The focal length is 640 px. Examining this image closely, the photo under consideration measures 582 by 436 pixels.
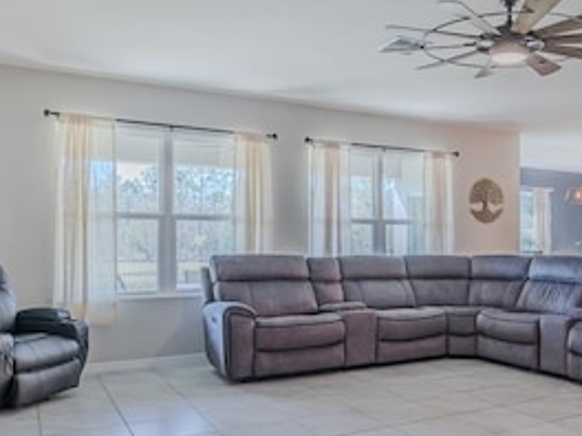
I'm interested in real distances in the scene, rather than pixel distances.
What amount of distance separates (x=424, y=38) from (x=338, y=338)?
8.39 ft

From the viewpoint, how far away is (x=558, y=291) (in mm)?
5611

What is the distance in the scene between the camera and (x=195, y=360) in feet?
19.8

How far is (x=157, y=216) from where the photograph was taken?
603 cm

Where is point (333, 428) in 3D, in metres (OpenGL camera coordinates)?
(0.27, -1.26, -3.79)

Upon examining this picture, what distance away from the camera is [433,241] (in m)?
7.21

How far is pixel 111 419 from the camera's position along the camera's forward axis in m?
4.21

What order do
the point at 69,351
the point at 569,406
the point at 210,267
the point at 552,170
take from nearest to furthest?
the point at 569,406 < the point at 69,351 < the point at 210,267 < the point at 552,170

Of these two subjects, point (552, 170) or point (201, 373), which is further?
point (552, 170)

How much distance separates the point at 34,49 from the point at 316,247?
2.99 m

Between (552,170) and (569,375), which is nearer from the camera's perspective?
(569,375)

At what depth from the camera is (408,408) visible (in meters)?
4.16

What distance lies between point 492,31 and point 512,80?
1.81 metres

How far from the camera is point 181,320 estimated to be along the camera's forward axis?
6.04 meters

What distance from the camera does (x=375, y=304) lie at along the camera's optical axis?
20.3 feet

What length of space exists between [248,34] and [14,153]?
90.9 inches

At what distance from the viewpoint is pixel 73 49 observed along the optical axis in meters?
4.98

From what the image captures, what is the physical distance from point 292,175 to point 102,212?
1801 mm

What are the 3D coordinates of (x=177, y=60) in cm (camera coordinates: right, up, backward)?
(-81, 119, -512)

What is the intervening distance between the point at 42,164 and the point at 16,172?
199mm

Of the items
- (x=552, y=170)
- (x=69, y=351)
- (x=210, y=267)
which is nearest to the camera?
(x=69, y=351)

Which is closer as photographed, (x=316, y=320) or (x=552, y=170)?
(x=316, y=320)

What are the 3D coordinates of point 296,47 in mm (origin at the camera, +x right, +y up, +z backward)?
(69, 1198, -4601)
